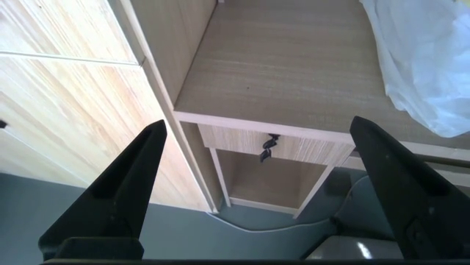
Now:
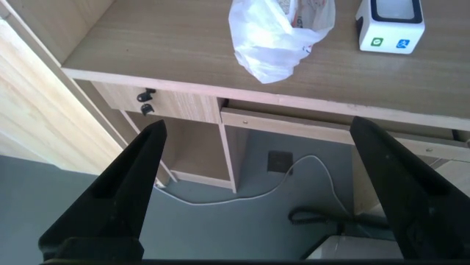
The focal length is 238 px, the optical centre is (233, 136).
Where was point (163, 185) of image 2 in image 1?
[216, 211]
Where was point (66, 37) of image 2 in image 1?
[178, 74]
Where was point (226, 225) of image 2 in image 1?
[290, 255]
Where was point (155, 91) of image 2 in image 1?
[278, 137]
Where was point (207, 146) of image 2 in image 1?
[266, 170]
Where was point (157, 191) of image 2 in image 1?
[209, 217]
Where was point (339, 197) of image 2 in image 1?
hidden
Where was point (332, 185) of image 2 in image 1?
hidden
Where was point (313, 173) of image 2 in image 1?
[374, 195]
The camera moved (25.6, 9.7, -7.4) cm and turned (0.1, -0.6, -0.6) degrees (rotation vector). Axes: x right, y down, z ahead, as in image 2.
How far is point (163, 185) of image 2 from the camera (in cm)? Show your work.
Match in image 1: (216, 211)
Lens distortion: small
Without the rotation = (216, 211) rotated by (-0.1, 0.6, 0.6) degrees = (218, 211)
Shift in x = 218 - 163 = 55 px
Pixels from centre = 218 - 233 = -15 px
Depth = (focal length * move right - pixels from centre * move ahead) / shift = (238 * 25.6 - (-15) * (-7.4)) / 55 = (6092.8 - 111) / 55 = 5981.8 / 55 = 108.8 cm
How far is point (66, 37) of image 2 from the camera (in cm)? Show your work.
Match in image 1: (178, 74)
Lens distortion: small
Without the rotation = (178, 74) rotated by (-0.1, 0.6, 0.6) degrees = (181, 74)
Shift in x = 181 - 66 = 115 px
Pixels from centre = 181 - 233 = -52 px
Depth = (focal length * move right - pixels from centre * move ahead) / shift = (238 * 25.6 - (-52) * (-7.4)) / 115 = (6092.8 - 384.8) / 115 = 5708 / 115 = 49.6 cm
